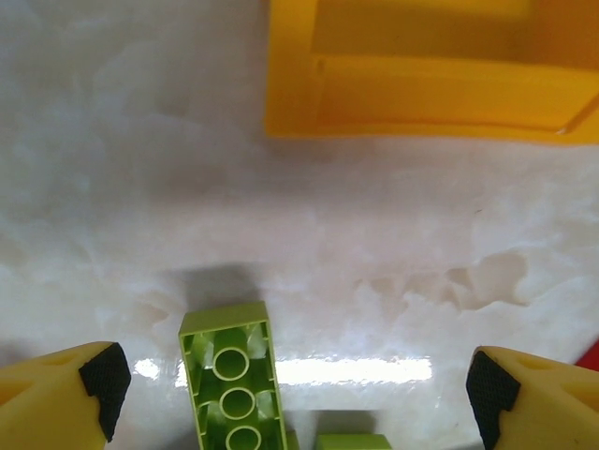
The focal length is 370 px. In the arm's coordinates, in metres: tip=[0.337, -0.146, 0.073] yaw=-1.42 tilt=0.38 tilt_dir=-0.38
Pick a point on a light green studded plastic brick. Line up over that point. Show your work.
Light green studded plastic brick: at (226, 341)
Spot straight below the gripper: (267, 293)
Error right in the picture ≈ -0.017 m
Error up in the picture ≈ -0.013 m
Picture right, in the arm's axes = (cos(yaw), sin(yaw)) = (cos(-1.42), sin(-1.42)) = (0.150, -0.989)
Picture up, in the arm's axes = (-sin(yaw), cos(yaw)) = (0.989, 0.150)
Move = error right × picture right + error up × picture up = -0.017 × (0.150, -0.989) + (-0.013) × (0.989, 0.150) = (-0.015, 0.015) m
Goal = tip + move = (0.337, -0.146) + (-0.015, 0.015) = (0.322, -0.131) m
Length of the move = √((-0.015)² + 0.015²) = 0.021 m
Lined up to begin with (within 0.02 m)? 0.021 ≥ 0.02, so no
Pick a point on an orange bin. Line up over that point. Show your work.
Orange bin: at (506, 69)
Spot straight below the gripper: (267, 293)
Error right in the picture ≈ 0.064 m
Error up in the picture ≈ 0.078 m
Picture right, in the arm's axes = (cos(yaw), sin(yaw)) = (cos(-1.42), sin(-1.42)) = (0.150, -0.989)
Picture up, in the arm's axes = (-sin(yaw), cos(yaw)) = (0.989, 0.150)
Move = error right × picture right + error up × picture up = 0.064 × (0.150, -0.989) + 0.078 × (0.989, 0.150) = (0.087, -0.052) m
Goal = tip + move = (0.337, -0.146) + (0.087, -0.052) = (0.424, -0.198) m
Length of the move = √(0.087² + (-0.052)²) = 0.101 m
Lined up to begin with (within 0.02 m)? 0.101 ≥ 0.02, so no
